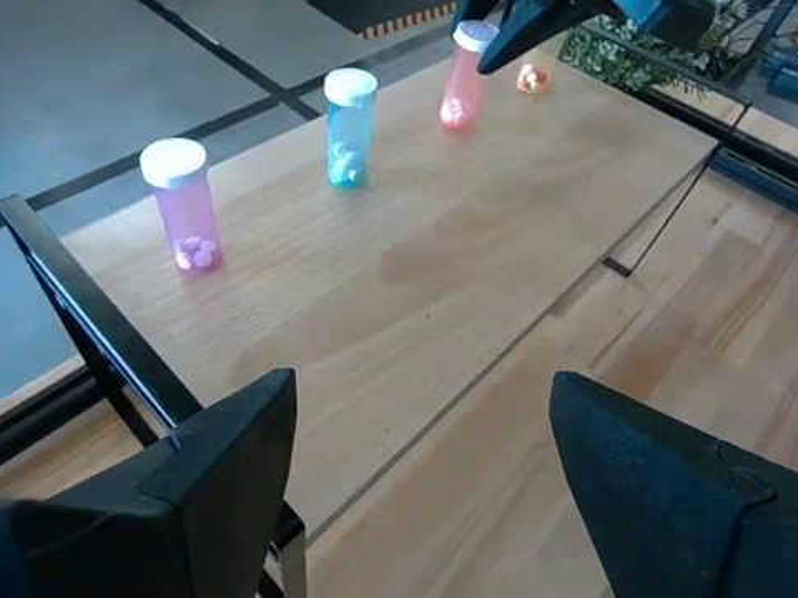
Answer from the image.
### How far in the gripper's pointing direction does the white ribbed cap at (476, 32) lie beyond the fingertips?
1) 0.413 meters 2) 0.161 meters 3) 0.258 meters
3) 0.258 meters

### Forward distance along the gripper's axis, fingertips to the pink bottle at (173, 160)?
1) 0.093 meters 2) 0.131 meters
2) 0.131 meters

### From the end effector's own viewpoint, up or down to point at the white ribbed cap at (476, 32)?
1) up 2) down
1) up

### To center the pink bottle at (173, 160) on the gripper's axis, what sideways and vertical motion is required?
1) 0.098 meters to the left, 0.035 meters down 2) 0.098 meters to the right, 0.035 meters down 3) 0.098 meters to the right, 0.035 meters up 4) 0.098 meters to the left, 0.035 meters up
4) 0.098 meters to the left, 0.035 meters up

